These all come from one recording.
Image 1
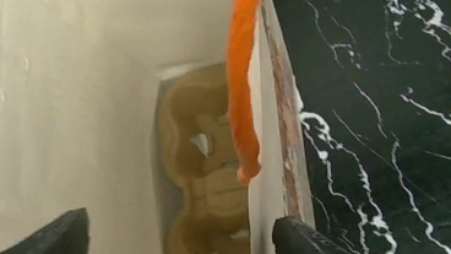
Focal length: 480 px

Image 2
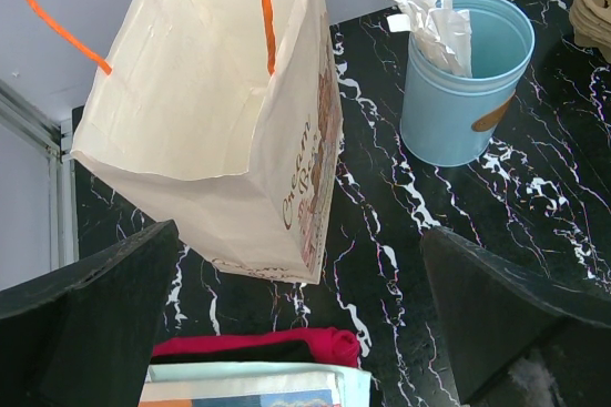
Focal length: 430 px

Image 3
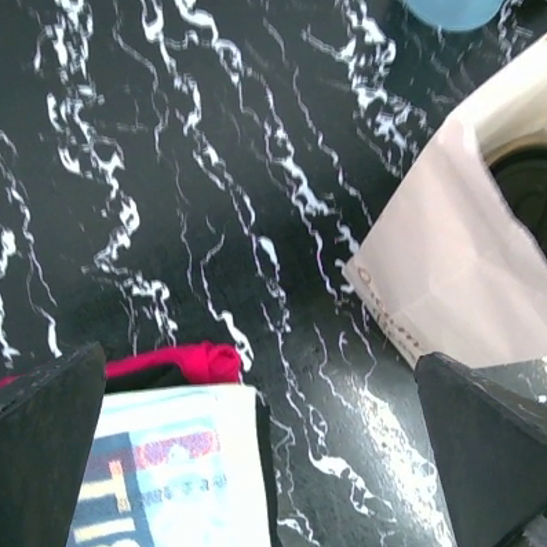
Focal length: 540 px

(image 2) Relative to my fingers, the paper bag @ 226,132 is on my left.
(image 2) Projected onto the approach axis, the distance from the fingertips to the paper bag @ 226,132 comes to two hundred sixty-six millimetres.
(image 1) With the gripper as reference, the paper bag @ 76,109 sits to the left.
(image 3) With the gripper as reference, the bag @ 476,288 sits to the right.
